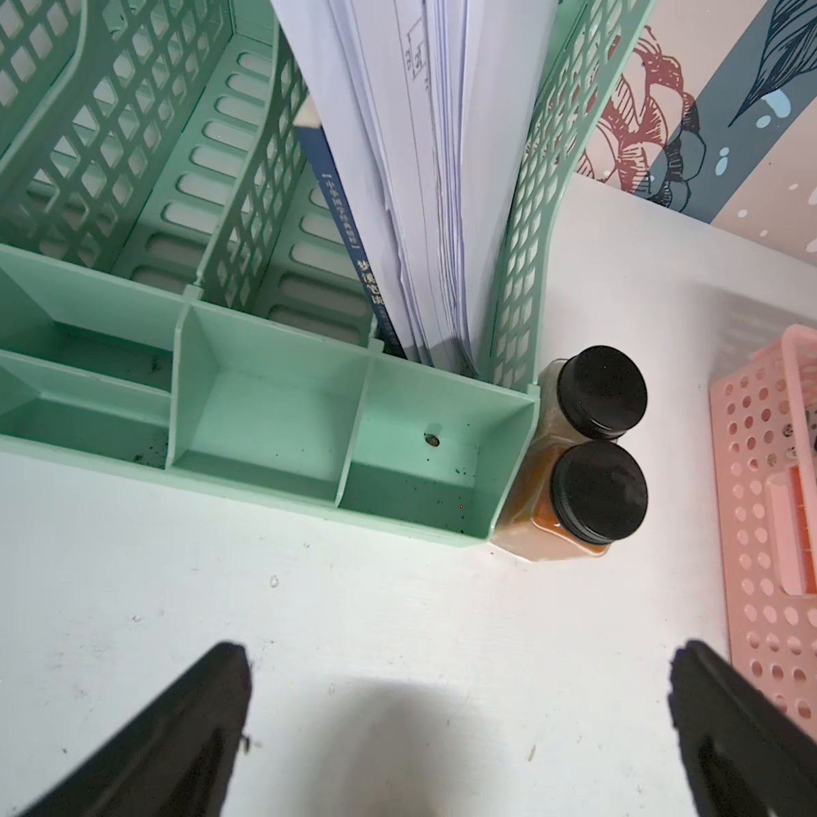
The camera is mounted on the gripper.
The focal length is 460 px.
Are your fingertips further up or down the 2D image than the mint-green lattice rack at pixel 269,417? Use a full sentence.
The fingertips are further down in the 2D image.
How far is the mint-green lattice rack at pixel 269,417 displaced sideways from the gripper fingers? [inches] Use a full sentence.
Lining my fingers up with the mint-green lattice rack at pixel 269,417 takes a sideways move of 4.1 inches left.
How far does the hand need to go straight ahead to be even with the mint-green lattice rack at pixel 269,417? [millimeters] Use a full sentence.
Measured along the approach axis, the fingertips are short of the mint-green lattice rack at pixel 269,417 by 156 millimeters.
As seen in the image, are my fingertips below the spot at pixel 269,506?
Yes.
